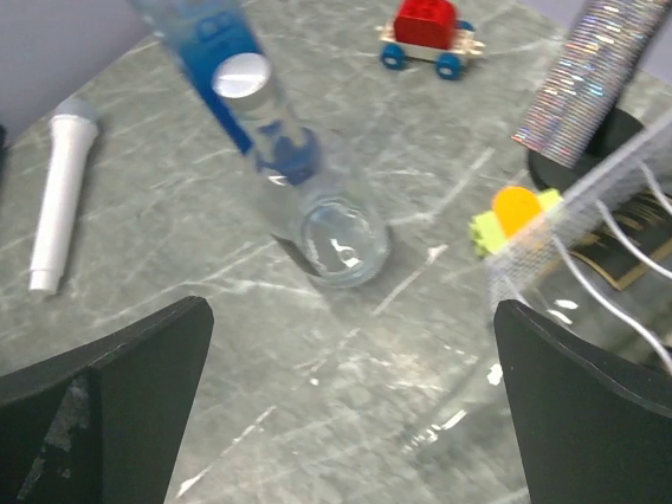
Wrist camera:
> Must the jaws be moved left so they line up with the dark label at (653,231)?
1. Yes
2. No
2.
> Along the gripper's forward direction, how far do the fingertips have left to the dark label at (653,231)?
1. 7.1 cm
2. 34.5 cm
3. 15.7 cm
3.
